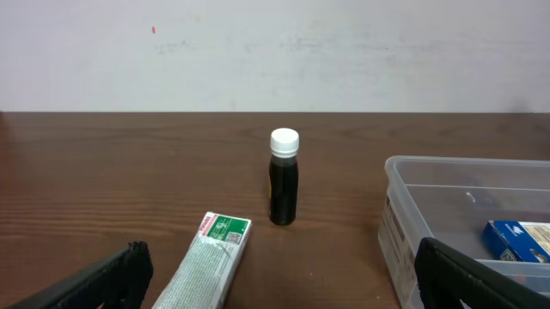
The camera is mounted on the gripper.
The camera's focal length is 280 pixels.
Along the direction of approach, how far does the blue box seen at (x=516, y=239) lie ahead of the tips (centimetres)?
roughly 13.8 centimetres
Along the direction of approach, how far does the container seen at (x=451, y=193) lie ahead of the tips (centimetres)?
roughly 17.9 centimetres
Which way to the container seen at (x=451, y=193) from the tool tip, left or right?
right
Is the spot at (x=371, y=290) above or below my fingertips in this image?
below
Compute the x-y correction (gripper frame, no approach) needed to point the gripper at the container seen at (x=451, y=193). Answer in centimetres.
right 18.8 centimetres; down 9.6 centimetres
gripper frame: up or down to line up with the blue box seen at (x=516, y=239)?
down
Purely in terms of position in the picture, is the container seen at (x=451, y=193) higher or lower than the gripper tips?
higher
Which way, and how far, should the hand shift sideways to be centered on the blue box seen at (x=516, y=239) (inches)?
right 9.4 inches
